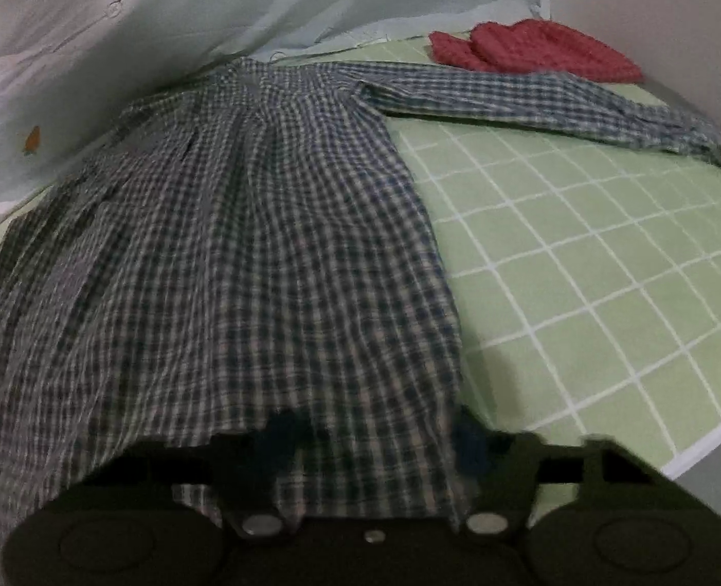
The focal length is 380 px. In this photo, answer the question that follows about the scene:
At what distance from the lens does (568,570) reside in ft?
0.124

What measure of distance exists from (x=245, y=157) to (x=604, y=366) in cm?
30.1

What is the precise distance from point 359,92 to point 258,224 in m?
0.161

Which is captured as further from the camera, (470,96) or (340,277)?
(470,96)

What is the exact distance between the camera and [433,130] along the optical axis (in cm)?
31.0

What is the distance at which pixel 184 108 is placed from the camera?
407 millimetres

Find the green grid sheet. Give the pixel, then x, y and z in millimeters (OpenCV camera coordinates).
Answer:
(600, 250), at (142, -28, 195)

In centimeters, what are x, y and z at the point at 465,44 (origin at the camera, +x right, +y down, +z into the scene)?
(14.1, -35.0, 44.0)

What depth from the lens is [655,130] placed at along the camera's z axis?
0.262 m

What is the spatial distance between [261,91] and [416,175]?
249 mm

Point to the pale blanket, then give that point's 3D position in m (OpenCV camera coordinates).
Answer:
[174,24], at (-0.269, -0.390, 0.403)

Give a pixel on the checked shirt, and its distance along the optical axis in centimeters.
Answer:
(247, 250), 23.2 centimeters

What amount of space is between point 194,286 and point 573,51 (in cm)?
54.8

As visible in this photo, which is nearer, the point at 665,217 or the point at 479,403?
the point at 479,403

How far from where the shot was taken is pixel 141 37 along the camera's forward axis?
15.51 inches

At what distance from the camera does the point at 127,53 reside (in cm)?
40.3

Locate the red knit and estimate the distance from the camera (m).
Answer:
(534, 46), 0.393 m

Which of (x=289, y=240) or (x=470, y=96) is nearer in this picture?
(x=289, y=240)

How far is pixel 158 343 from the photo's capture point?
0.664 feet

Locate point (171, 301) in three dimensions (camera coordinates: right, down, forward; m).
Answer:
(-0.119, 0.004, 0.221)

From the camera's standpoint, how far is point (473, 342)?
0.174m
